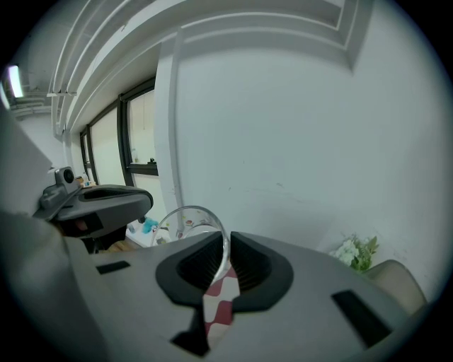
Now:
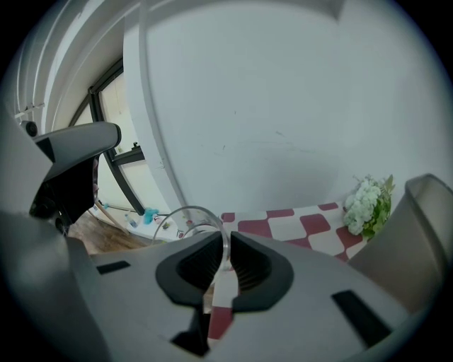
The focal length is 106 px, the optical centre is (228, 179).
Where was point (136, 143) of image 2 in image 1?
[152, 160]
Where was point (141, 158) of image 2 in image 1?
[154, 174]
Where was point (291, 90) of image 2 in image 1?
[296, 148]
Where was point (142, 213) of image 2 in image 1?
[142, 222]
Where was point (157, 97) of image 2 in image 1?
[180, 132]
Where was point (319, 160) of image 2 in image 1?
[314, 210]
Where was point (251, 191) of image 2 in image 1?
[248, 229]
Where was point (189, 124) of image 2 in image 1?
[203, 163]
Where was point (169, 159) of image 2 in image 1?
[180, 187]
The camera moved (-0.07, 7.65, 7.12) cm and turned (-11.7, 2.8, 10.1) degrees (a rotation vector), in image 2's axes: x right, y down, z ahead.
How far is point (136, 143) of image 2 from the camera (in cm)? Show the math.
Match in image 1: (152, 160)
Lens distortion: too large to triangulate
Depth ≈ 64.8 cm
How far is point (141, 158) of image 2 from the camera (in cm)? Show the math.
Match in image 1: (154, 174)
Lens distortion: too large to triangulate
Depth ≈ 70.4 cm
